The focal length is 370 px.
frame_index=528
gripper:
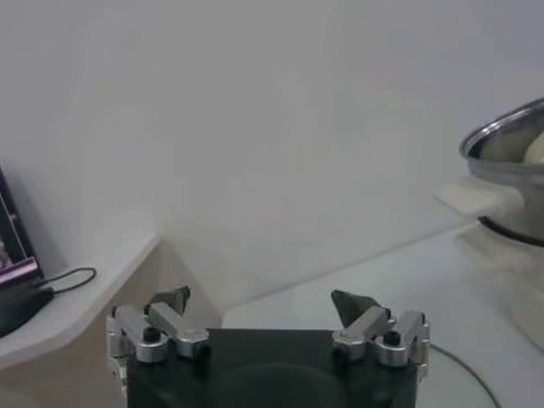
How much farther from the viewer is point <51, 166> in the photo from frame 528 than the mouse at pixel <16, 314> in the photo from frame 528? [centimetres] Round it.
Depth difference is 21 cm.
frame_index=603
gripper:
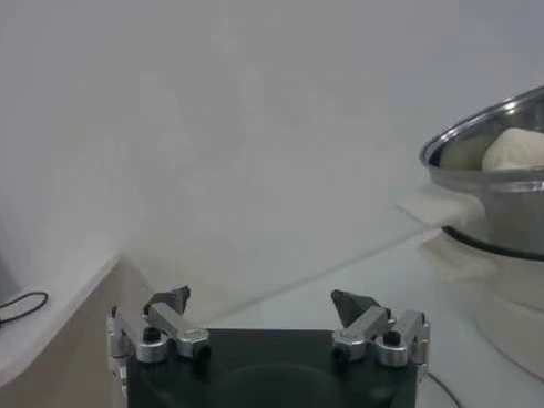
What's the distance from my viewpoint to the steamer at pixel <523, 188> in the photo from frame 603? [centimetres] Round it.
It's about 28 cm away.
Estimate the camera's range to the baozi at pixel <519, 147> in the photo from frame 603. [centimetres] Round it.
The baozi at pixel <519, 147> in the photo from frame 603 sits about 41 cm away.
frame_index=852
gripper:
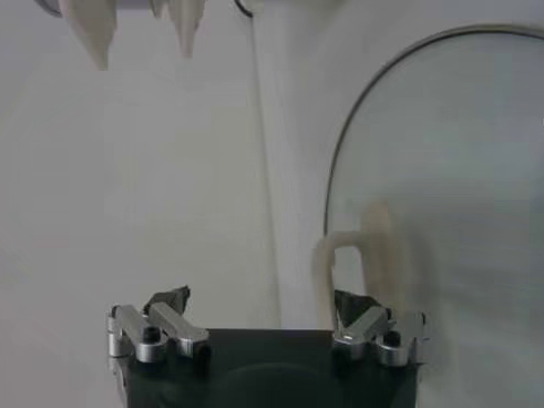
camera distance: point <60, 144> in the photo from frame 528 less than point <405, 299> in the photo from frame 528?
No.
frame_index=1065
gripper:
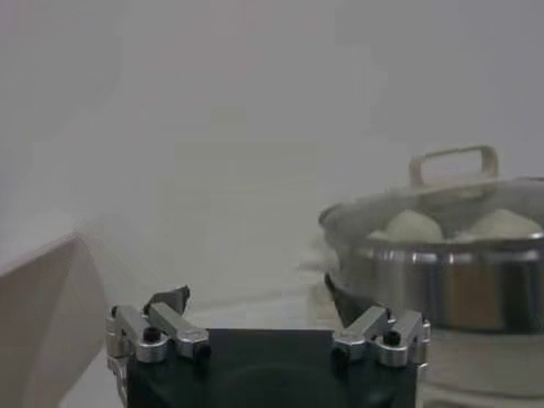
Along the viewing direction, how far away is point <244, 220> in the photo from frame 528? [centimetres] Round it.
Point <244, 220> in the photo from frame 528 sits about 70 cm away.
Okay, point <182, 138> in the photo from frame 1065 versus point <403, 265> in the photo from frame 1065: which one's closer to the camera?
Point <403, 265> in the photo from frame 1065 sits closer.
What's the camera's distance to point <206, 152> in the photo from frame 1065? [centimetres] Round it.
The depth is 71 cm.
